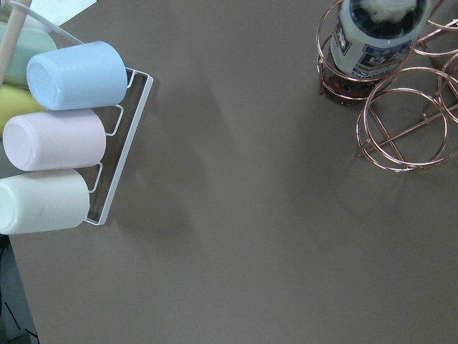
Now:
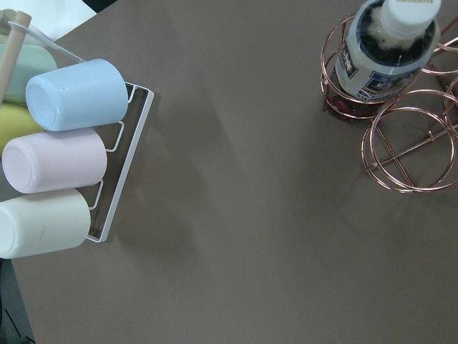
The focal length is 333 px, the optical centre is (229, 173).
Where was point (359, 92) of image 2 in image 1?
[353, 70]
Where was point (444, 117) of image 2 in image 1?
[437, 98]
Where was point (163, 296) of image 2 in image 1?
[161, 278]
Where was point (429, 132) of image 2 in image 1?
[424, 114]
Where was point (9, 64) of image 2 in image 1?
[10, 43]
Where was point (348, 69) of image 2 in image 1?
[342, 45]
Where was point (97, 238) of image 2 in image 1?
[96, 221]
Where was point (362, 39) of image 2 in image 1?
[355, 12]
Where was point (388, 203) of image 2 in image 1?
[383, 185]
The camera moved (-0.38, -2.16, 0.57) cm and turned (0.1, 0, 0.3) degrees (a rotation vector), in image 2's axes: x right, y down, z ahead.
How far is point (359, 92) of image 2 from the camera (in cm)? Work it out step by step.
In image 1: (353, 70)
Lens distortion: small
Corrected for the turn = (353, 70) rotated by (-0.1, 0, -0.3) degrees = (352, 70)
Disparity in y = 70 - 92 = -22 px
Pixels from centre = 70 - 173 = -103 px
Depth = (focal length · move down - pixels from centre · move ahead) / disparity = (333 · (-2.16) - (-103) · 0.57) / (-22) = (-719.28 - (-58.71)) / (-22) = -660.57 / (-22) = 30.0 cm
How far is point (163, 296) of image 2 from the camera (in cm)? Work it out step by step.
In image 1: (161, 278)
Lens distortion: small
Corrected for the turn = (161, 278) rotated by (-0.1, 0, -0.3) degrees = (162, 279)
Disparity in y = 279 - 296 = -17 px
Pixels from centre = 279 - 173 = 106 px
Depth = (focal length · move down - pixels from centre · move ahead) / disparity = (333 · (-2.16) - 106 · 0.57) / (-17) = (-719.28 - 60.42) / (-17) = -779.7 / (-17) = 45.9 cm
